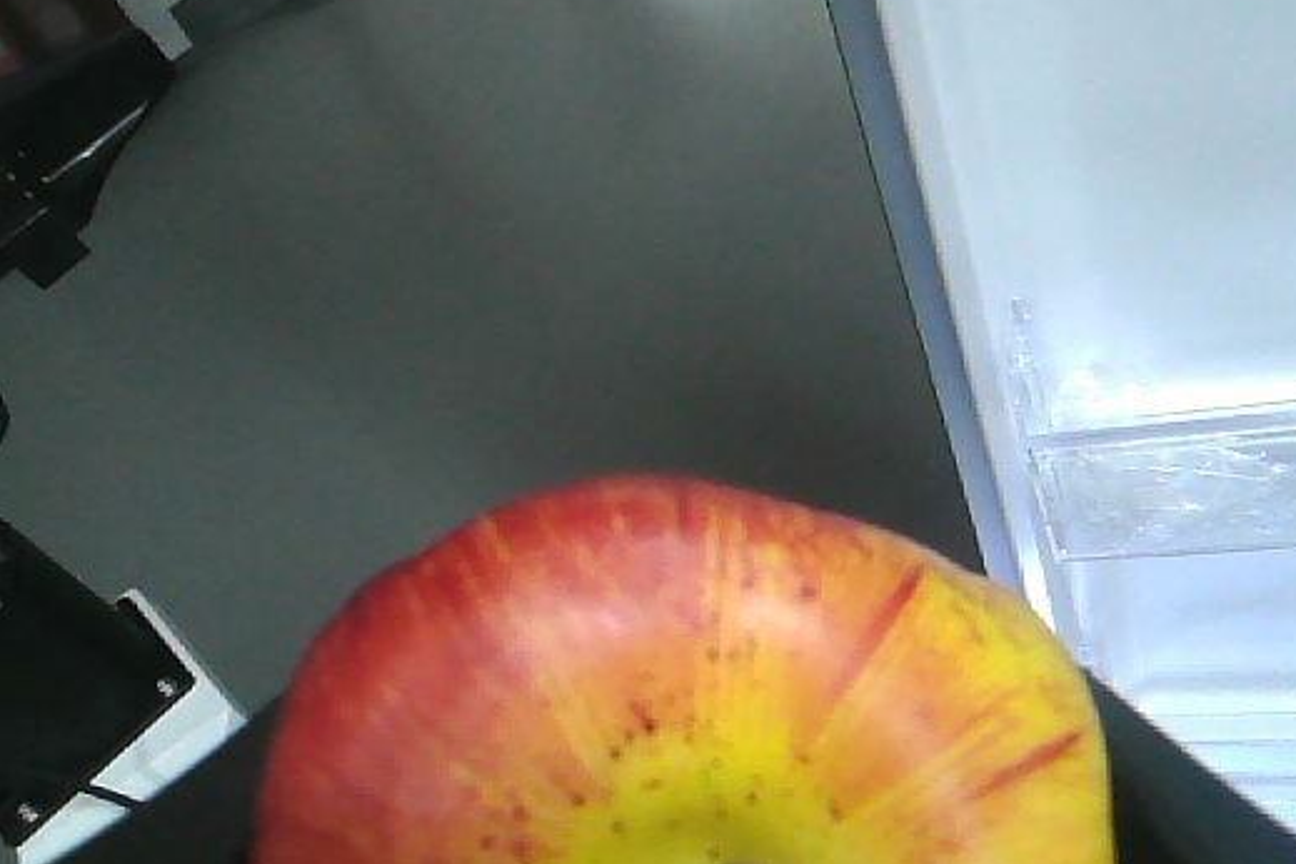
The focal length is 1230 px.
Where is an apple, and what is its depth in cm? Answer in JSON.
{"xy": [672, 777], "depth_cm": 7.9}
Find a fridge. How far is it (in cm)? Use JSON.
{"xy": [1189, 128], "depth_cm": 43.7}
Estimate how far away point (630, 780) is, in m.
0.079
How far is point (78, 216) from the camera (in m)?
0.424
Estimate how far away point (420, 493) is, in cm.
176.4
